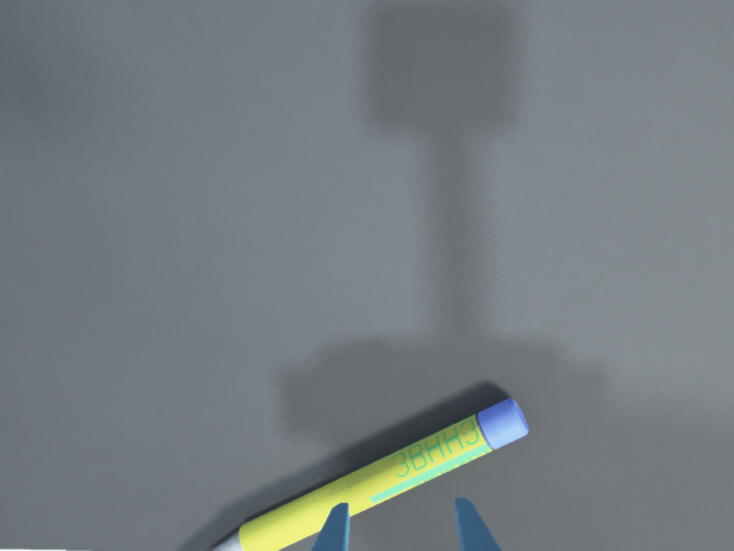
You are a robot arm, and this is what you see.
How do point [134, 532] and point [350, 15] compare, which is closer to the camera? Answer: Point [350, 15] sits closer.
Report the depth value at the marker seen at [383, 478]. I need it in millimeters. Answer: Somewhere near 248 mm.
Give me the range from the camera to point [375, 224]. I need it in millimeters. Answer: Looks like 239 mm.
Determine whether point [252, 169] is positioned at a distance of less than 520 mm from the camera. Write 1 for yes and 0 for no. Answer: 1
